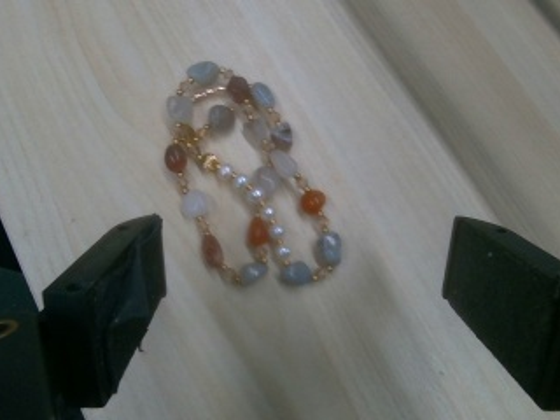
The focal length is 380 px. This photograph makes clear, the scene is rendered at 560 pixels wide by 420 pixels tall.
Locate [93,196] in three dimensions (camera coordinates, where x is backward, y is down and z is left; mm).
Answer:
(-127, -4, 63)

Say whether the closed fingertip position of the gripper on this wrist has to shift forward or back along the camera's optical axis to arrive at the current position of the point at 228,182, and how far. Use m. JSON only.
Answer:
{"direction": "forward", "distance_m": 0.018}

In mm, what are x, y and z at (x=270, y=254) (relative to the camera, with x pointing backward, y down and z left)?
(-125, 15, 3)

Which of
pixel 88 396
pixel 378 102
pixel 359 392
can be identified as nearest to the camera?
pixel 88 396

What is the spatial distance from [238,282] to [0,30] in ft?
0.426

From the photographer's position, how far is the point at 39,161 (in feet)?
0.420

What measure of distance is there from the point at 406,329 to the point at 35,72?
0.158m

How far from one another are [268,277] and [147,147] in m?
0.061

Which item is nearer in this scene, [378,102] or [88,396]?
[88,396]

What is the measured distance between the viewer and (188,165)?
13.1 cm

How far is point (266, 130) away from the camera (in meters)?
0.136

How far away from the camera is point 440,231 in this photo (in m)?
0.132

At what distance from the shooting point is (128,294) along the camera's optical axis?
7.3cm

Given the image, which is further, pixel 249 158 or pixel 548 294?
pixel 249 158

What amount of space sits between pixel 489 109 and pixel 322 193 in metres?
0.073

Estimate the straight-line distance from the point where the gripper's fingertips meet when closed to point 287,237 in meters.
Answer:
0.016

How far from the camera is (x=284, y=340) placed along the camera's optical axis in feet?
0.395

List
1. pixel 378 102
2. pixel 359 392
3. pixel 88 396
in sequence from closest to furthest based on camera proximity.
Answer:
pixel 88 396
pixel 359 392
pixel 378 102

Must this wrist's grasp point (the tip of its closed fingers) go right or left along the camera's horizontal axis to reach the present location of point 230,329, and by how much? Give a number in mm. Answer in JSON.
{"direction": "left", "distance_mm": 21}

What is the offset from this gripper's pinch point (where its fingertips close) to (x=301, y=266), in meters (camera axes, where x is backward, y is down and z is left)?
(-0.008, 0.012, -0.001)

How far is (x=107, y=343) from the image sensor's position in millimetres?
65

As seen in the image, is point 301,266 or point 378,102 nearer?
point 301,266

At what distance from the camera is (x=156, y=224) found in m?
0.088

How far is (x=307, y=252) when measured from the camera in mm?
127

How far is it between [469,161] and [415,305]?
0.184ft

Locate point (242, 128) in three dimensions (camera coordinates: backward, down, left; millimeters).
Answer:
(-135, -29, 13)

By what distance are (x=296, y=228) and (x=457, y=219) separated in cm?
5.3
